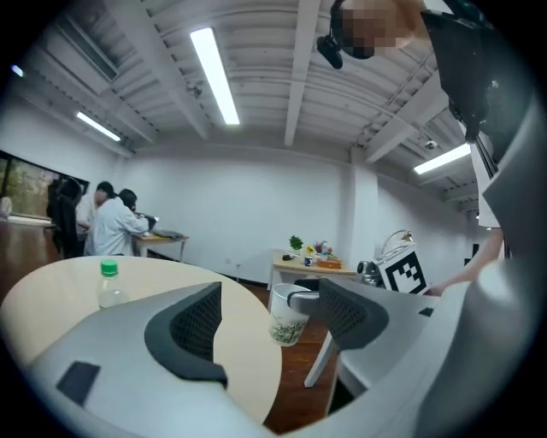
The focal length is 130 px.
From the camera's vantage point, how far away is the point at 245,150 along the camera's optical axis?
7.998ft

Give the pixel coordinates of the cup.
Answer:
(289, 314)

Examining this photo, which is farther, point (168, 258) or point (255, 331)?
point (168, 258)

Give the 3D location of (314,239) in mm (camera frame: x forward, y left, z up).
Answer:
(2328, -793, -435)

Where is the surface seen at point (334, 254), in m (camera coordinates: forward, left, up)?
(2.304, -1.219, -0.733)

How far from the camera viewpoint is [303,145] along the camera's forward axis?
2.367m

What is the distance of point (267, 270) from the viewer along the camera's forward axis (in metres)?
2.296

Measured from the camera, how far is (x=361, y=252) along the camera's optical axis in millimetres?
2045

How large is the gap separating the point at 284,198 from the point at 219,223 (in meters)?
1.313

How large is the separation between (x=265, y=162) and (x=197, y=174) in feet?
4.749

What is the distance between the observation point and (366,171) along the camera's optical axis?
2210 millimetres

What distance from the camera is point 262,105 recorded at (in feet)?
5.772

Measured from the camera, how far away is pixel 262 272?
2.295 metres

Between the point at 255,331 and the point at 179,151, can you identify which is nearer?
the point at 255,331

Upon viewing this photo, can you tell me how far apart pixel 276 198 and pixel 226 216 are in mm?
1001

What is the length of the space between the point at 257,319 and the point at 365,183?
2.798 m

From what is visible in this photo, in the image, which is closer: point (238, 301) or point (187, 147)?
point (238, 301)

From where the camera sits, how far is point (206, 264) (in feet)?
7.586
